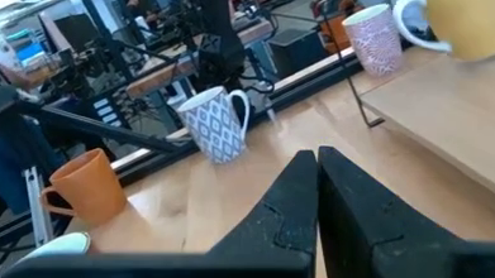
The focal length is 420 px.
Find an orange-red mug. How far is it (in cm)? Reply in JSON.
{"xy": [85, 182], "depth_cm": 63.6}
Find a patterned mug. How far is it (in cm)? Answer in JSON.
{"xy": [369, 25], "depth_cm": 70.1}
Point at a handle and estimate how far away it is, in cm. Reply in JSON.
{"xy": [444, 46], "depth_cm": 48.9}
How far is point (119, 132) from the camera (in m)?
0.774
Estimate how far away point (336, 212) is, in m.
0.082
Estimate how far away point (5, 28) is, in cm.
438.7
